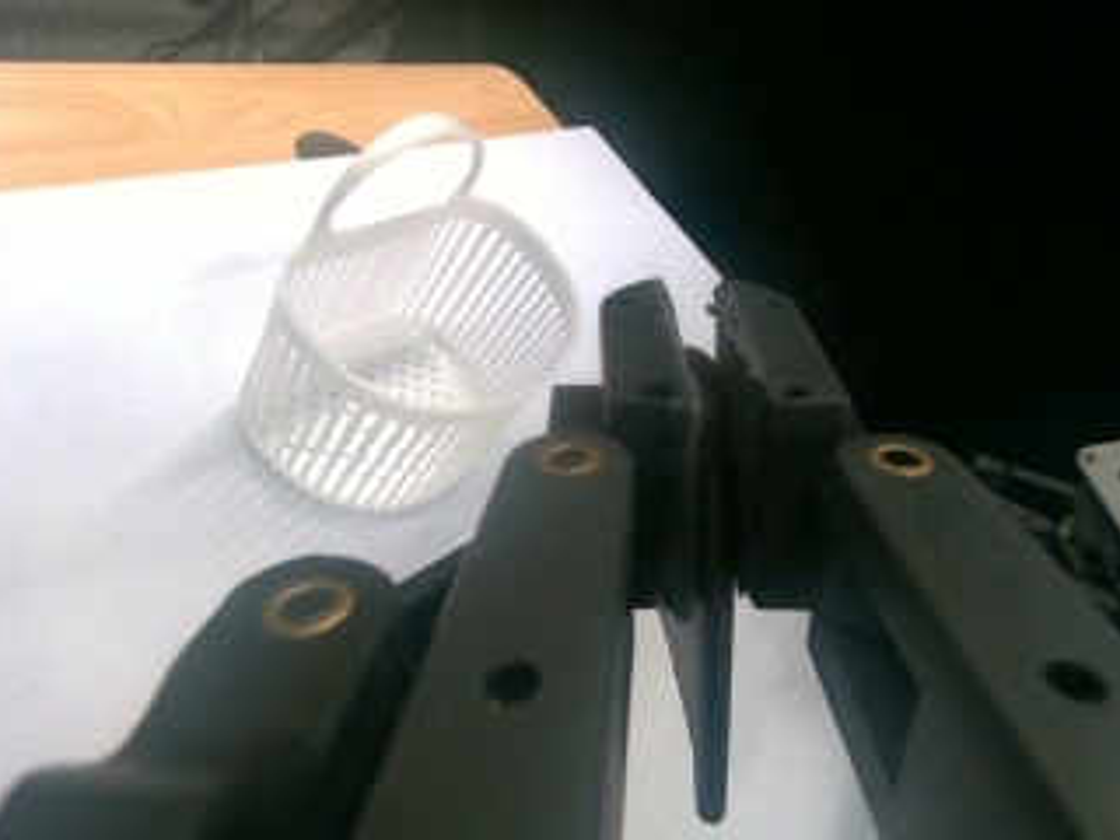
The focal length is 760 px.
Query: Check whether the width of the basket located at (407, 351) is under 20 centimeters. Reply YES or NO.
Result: YES
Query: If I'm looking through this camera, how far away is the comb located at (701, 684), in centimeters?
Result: approx. 10.5 centimeters
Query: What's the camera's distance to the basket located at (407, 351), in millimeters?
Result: approx. 397 millimeters
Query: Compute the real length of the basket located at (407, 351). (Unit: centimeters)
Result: approx. 15.4 centimeters
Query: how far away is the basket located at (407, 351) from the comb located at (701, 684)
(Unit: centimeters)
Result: approx. 32.7 centimeters
